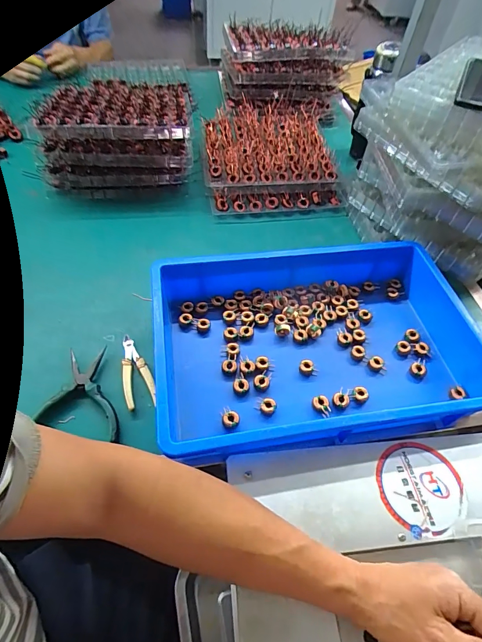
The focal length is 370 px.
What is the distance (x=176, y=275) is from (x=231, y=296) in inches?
3.81

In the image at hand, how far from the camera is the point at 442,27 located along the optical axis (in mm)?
703

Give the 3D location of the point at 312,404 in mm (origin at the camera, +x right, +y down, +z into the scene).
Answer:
(96, 112, 493)

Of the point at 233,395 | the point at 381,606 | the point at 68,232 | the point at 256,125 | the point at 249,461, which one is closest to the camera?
the point at 381,606

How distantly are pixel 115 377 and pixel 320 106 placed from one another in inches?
32.07

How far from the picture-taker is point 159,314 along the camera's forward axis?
479mm

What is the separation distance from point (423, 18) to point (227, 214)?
49.3cm

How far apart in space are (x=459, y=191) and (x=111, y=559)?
696 mm

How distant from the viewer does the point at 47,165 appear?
0.670 metres

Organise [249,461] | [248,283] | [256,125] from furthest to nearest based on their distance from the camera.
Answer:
1. [256,125]
2. [248,283]
3. [249,461]

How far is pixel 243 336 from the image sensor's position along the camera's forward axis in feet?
1.801

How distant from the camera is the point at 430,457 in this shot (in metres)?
0.428

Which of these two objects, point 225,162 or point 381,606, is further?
point 225,162

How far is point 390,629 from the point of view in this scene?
0.294 m

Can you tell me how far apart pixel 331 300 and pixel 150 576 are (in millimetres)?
460

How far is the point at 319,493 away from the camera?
399 millimetres

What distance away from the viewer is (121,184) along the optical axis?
715 mm

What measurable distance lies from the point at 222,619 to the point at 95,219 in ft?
2.228

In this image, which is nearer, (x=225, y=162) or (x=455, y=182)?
(x=455, y=182)

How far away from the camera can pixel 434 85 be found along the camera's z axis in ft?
1.802

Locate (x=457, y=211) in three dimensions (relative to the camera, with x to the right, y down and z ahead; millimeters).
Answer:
(352, -178, 595)

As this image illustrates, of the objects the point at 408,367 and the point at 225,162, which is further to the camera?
the point at 225,162

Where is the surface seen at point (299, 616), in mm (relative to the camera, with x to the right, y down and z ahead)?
(53, 270, 335)
